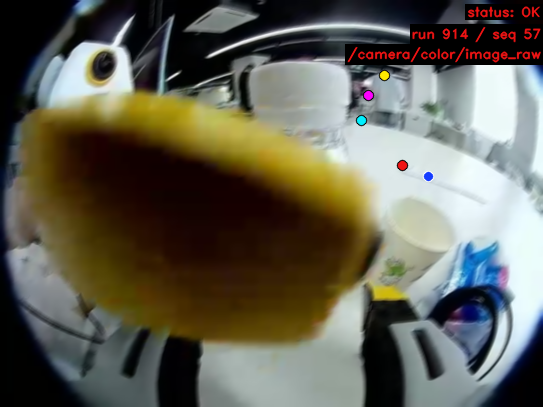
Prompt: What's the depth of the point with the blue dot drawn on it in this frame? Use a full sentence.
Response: The point with the blue dot drawn on it sits 33 centimeters from the camera.

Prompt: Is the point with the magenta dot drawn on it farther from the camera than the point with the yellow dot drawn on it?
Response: yep

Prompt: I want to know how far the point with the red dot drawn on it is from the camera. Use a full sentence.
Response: The distance between the camera and the point with the red dot drawn on it comes out to 37 centimeters.

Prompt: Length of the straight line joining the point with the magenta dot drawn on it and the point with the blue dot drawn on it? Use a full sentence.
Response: The actual distance between the point with the magenta dot drawn on it and the point with the blue dot drawn on it is close to 323 centimeters.

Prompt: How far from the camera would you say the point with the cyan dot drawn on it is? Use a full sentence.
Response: In camera coordinates, the point with the cyan dot drawn on it has a depth of 241 centimeters.

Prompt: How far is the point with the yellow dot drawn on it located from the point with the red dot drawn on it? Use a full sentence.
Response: Measured in 3D, the distance from the point with the yellow dot drawn on it to the point with the red dot drawn on it is 240 centimeters.

